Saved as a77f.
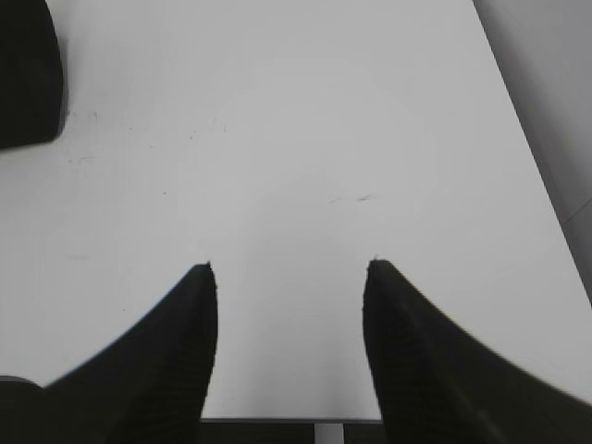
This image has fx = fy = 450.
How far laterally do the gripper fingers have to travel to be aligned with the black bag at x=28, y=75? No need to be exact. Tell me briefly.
21 cm left.

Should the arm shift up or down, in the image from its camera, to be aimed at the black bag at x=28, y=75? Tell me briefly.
Go up.

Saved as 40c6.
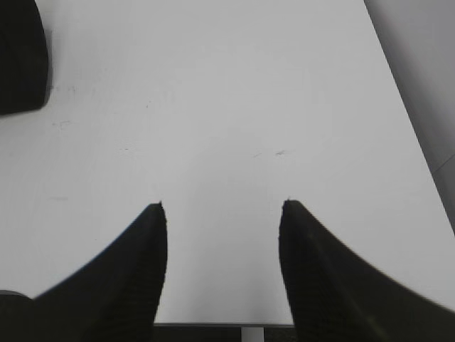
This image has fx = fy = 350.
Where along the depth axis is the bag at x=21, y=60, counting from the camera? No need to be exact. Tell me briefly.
The bag at x=21, y=60 sits about 38 cm away.

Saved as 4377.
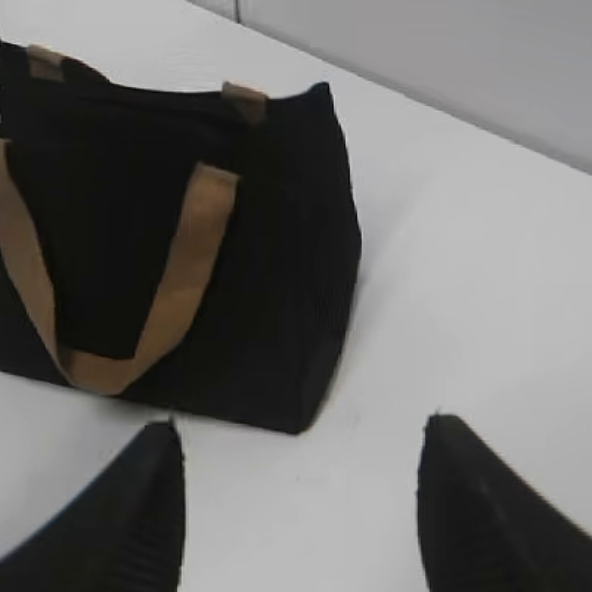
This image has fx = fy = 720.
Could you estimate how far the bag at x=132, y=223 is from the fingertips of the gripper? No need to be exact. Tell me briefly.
I'd put it at 31 cm.

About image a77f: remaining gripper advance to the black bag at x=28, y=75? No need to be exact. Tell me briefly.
Approximately 29 cm.

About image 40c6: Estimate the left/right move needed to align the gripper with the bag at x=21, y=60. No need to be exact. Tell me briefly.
It's 21 cm left.

